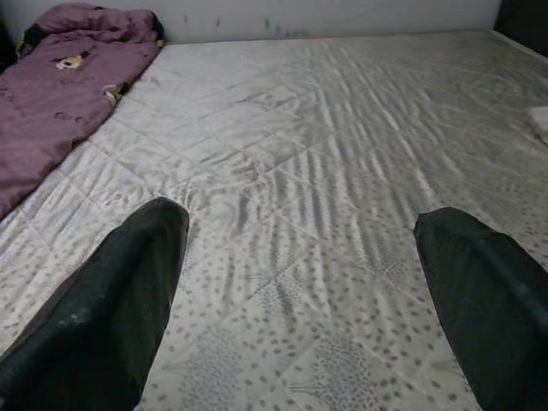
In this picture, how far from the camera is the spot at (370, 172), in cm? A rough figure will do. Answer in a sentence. Measured from the camera, the spot at (370, 172) is 67 centimeters away.
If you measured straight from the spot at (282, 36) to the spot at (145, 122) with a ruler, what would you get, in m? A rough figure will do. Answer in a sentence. The segment joining the spot at (282, 36) and the spot at (145, 122) has a length of 0.75 meters.
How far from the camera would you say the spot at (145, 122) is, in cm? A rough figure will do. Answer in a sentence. The camera is separated from the spot at (145, 122) by 87 centimeters.
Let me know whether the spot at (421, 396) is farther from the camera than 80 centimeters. no
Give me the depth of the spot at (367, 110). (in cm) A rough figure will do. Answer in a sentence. Measured from the camera, the spot at (367, 110) is 87 centimeters away.
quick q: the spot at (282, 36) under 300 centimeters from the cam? yes
